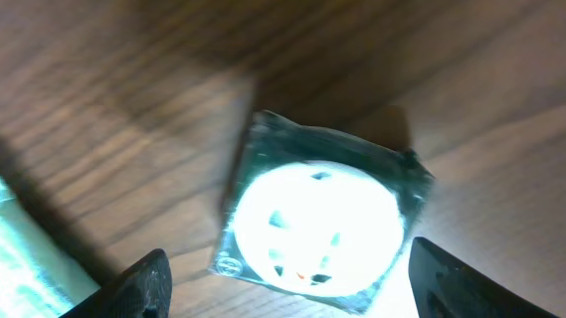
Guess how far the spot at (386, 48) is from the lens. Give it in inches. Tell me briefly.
Around 4.4 in.
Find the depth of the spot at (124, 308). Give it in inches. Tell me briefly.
Estimated at 2.7 in.
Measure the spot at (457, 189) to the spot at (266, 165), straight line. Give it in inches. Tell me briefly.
Estimated: 3.2 in.
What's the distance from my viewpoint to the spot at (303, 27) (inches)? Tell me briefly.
Looks like 4.3 in.
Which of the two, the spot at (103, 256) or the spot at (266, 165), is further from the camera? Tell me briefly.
Farther: the spot at (103, 256)
